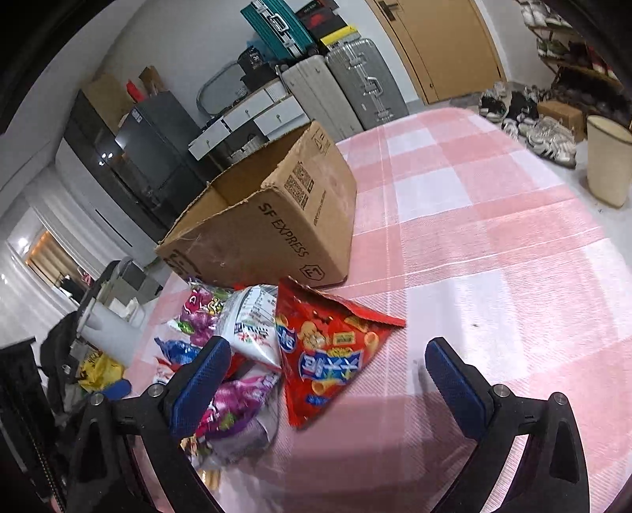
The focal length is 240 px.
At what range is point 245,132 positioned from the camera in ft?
7.049

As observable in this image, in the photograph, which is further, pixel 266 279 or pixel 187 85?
pixel 187 85

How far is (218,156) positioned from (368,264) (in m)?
2.676

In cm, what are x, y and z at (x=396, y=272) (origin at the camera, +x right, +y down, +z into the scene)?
(6.5, 0.1, 21.3)

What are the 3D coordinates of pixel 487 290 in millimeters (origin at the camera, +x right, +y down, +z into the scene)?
(125, 14, 156)

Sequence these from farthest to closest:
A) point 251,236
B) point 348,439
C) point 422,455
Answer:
point 251,236 → point 348,439 → point 422,455

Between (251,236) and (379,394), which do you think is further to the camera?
(251,236)

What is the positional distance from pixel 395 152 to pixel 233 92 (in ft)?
8.369

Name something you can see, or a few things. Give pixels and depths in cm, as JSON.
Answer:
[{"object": "pink checked tablecloth", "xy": [493, 257], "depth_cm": 16.8}, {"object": "red triangular crisp packet", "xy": [328, 355], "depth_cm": 14.0}]

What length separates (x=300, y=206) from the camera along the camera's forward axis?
0.181 metres

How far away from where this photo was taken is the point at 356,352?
0.146 metres

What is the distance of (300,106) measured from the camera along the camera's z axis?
6.169ft

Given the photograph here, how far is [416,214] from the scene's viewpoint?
24.7 centimetres

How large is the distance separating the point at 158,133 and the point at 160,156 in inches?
10.45

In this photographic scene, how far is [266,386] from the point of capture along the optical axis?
167mm

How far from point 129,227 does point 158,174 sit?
4.384 ft

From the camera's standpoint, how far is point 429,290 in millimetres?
185

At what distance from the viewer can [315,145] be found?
0.238 m
